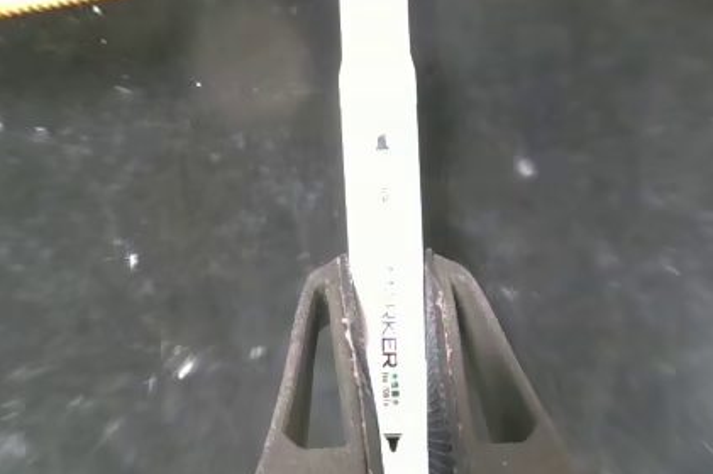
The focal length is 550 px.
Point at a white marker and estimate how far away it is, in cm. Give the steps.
Pixel: (378, 104)
Opposite edges: (351, 269), (422, 265)
Apparent span = √((422 − 351)² + (269 − 265)²) = 71 px
Real span ≈ 1.5 cm
Depth = focal length × real span / apparent span = 550 × 1.5 / 71 = 11.6 cm
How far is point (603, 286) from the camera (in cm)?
16.8
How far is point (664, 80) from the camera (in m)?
0.17
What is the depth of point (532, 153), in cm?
16.5
